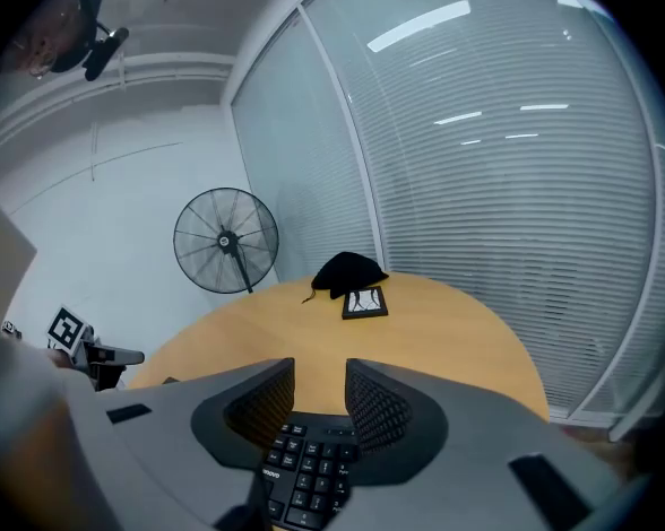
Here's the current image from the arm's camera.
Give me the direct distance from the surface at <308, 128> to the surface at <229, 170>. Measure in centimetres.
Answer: 98.3
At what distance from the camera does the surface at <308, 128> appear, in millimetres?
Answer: 754
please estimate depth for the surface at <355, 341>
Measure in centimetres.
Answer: 32.3
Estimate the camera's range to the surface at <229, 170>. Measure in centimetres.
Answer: 129.0
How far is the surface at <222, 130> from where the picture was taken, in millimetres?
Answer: 1220
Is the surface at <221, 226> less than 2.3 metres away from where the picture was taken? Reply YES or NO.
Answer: YES
